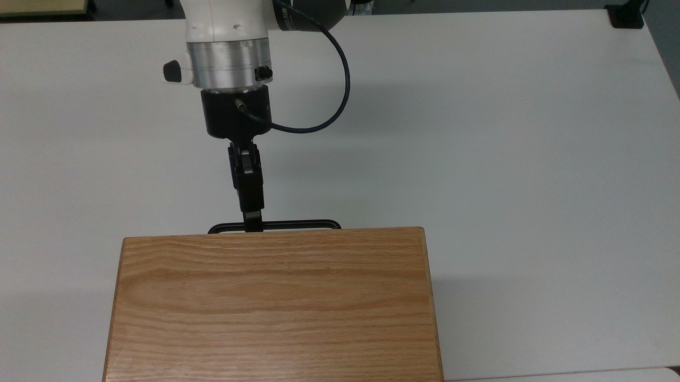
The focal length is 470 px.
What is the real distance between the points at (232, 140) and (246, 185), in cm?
5.3
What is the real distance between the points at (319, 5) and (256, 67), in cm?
10.9
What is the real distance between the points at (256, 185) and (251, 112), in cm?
8.0
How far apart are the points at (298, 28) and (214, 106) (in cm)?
15.3
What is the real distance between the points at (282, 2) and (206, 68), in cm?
12.4
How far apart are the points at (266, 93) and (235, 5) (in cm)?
10.0
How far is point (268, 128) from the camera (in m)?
0.54
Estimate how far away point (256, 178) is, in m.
0.51
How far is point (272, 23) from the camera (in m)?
0.57
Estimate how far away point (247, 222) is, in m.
0.57
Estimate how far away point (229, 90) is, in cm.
50.9
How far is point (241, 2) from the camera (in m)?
0.48
